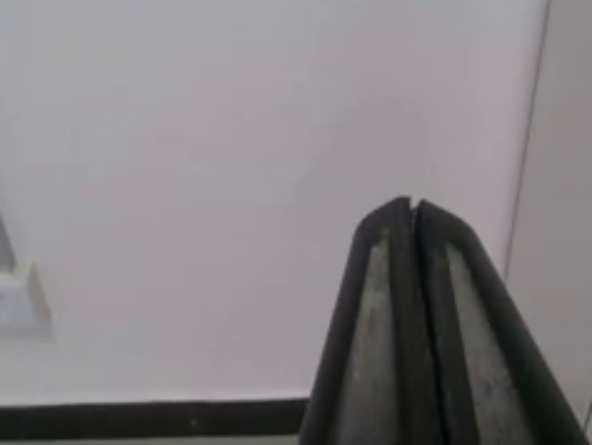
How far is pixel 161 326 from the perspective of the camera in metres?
0.851

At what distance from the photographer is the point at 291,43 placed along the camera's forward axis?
0.666 metres

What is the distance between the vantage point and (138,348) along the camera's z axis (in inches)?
34.30

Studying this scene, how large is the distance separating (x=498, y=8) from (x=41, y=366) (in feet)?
1.944

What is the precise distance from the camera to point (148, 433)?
0.939m

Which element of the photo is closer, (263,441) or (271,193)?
(271,193)

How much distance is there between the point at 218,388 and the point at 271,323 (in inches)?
4.61

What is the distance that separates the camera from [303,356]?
87.3cm

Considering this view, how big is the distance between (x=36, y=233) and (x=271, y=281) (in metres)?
0.226

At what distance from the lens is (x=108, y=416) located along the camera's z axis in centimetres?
92.1

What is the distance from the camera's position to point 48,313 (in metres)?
0.840

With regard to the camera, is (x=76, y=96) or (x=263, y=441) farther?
(x=263, y=441)

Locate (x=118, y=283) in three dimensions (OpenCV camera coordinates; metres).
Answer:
(-0.175, 0.061, 0.815)

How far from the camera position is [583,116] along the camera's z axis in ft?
1.822

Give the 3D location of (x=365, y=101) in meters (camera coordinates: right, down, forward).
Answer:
(0.060, -0.102, 0.695)

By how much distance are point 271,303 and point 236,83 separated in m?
0.246

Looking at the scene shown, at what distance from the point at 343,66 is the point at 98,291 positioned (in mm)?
339

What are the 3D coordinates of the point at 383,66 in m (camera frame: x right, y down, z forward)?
(0.072, -0.128, 0.676)

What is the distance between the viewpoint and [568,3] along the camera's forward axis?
1.896 ft

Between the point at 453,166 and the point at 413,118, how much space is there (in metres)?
0.062
